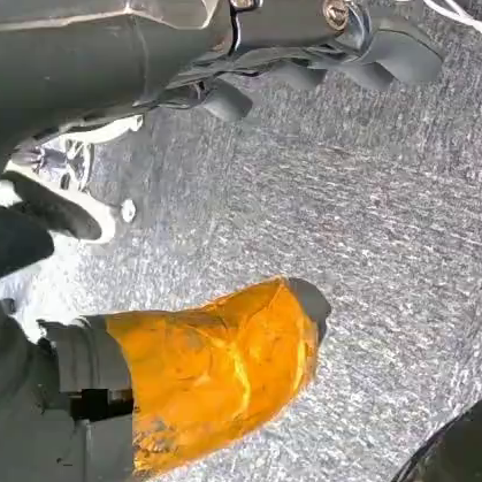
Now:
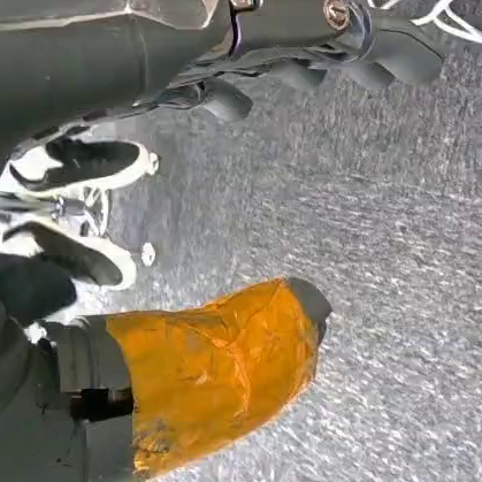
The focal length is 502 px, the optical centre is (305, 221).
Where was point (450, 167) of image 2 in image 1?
[427, 145]
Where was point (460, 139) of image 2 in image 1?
[439, 119]
